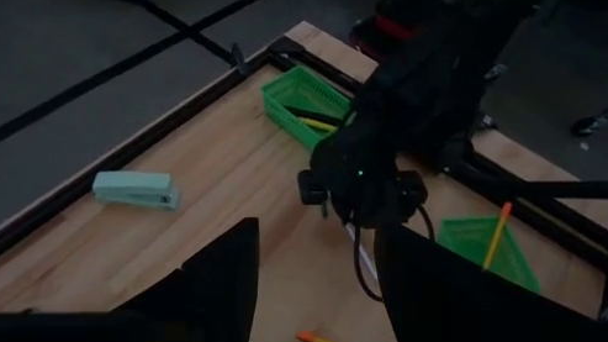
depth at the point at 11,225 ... 0.52 meters.
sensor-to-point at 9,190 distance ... 1.43 meters.
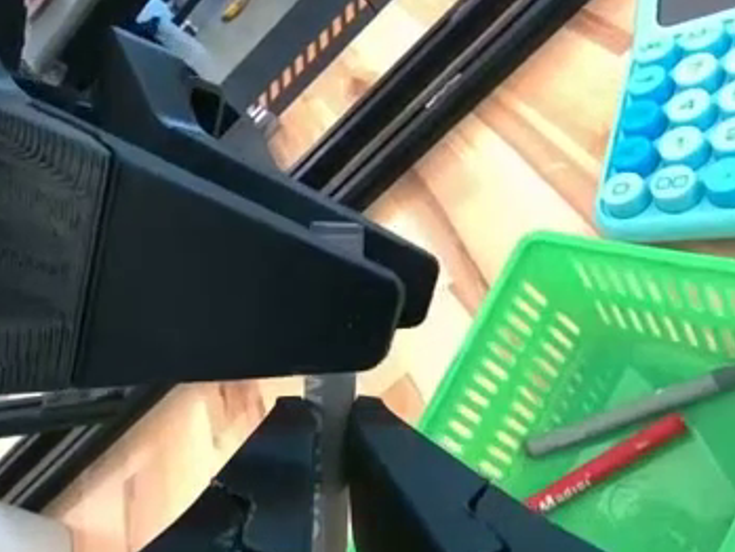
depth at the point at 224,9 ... 3.34 meters.
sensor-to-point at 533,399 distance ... 0.30 meters.
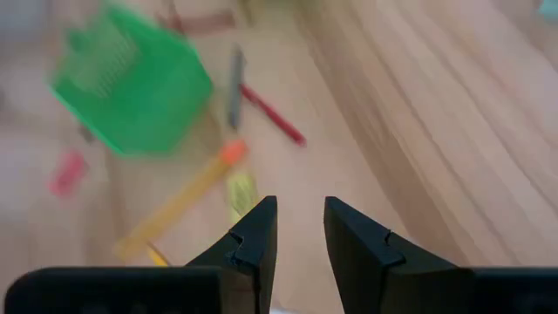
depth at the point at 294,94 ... 0.26 meters.
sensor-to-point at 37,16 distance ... 0.43 meters.
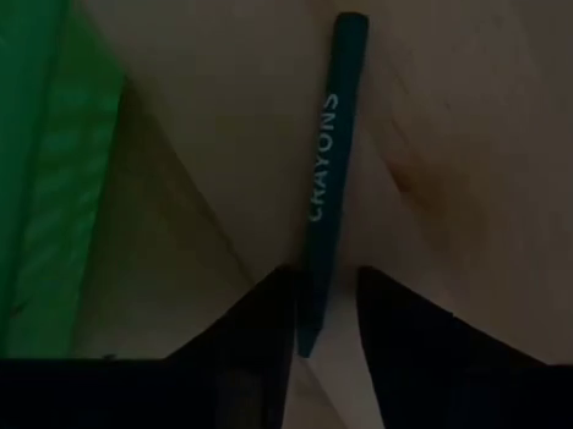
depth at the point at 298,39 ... 0.10 meters.
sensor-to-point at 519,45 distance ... 0.10 meters.
